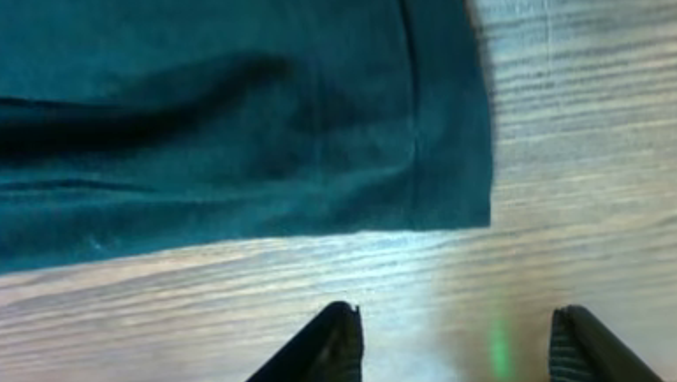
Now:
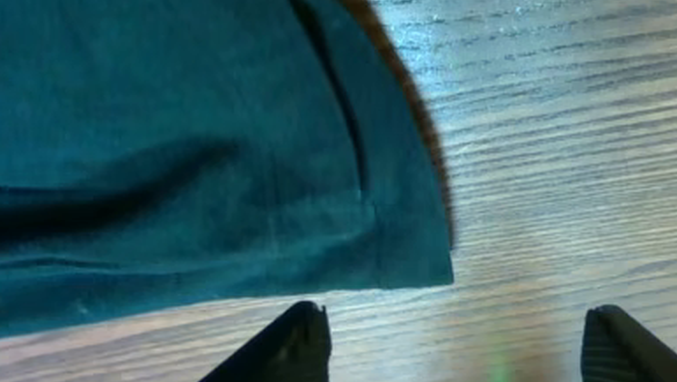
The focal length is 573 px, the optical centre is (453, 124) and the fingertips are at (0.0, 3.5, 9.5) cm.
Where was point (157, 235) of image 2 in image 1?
[197, 157]
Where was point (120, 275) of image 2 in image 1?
[151, 202]
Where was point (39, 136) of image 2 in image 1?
[73, 41]
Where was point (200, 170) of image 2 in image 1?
[246, 87]
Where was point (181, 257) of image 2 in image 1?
[222, 184]
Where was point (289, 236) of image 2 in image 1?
[334, 167]
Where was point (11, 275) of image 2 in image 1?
[22, 203]
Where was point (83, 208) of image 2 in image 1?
[116, 126]
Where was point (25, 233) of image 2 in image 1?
[52, 147]
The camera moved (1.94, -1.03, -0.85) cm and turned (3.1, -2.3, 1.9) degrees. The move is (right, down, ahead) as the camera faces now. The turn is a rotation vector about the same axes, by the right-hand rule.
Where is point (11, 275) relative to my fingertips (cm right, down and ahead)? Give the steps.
In image 1: (22, 203)
Lens distortion: small
Without the rotation = (22, 203) rotated by (-3.1, 2.3, -1.9) degrees = (56, 246)
Disparity in x = 56 - 11 = 45 px
Pixels from centre = 56 - 453 = -397 px
Depth = (focal length * move right - pixels from centre * move ahead) / disparity = (573 * 1.94 - (-397) * (-0.85)) / 45 = (1111.62 - 337.45) / 45 = 774.17 / 45 = 17.2 cm
Right of the camera ≈ -13.5 cm
Down from the camera ≈ 4.6 cm
From the fingertips = (right, down, depth) - fingertips = (-13.5, 4.6, 17.2) - (0.0, 3.5, 9.5) = (-13.5, 1.1, 7.7) cm
Would the fingertips close on that exact spot? no
